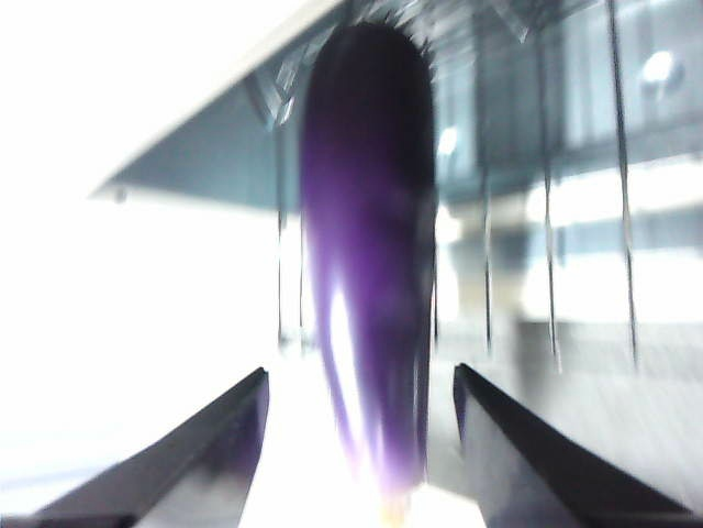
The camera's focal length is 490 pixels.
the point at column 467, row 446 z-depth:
4 in
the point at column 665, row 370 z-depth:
8 in
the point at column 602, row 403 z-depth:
8 in
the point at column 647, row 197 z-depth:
8 in
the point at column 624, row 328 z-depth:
8 in
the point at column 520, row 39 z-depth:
9 in
